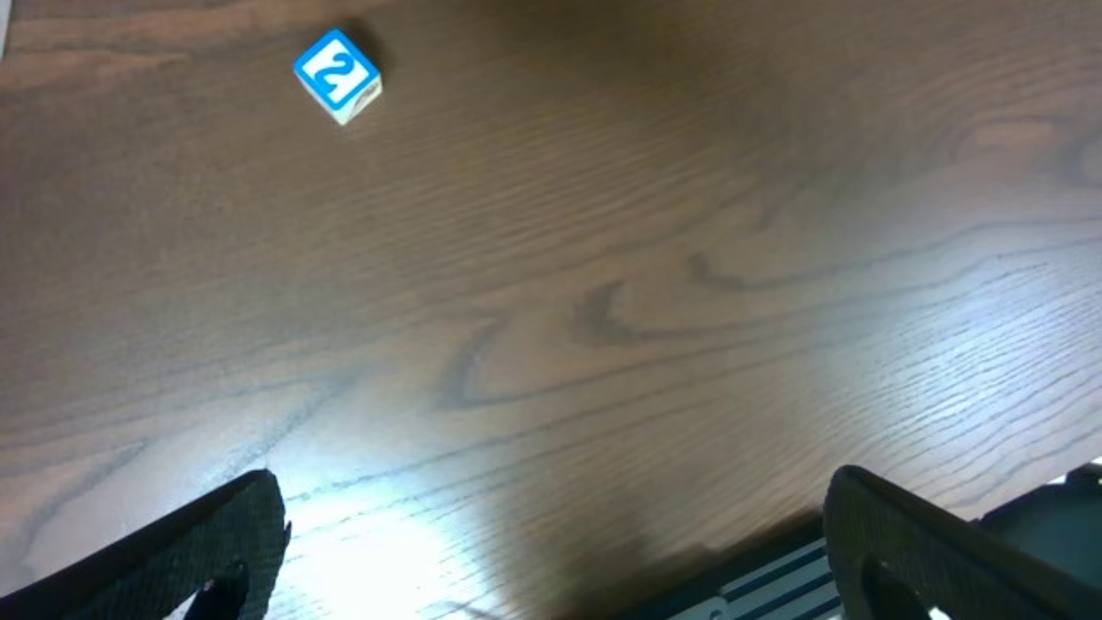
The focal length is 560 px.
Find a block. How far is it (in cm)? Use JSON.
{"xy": [334, 69], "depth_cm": 26.8}
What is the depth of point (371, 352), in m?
0.31
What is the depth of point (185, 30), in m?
0.28
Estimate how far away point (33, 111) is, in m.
0.27
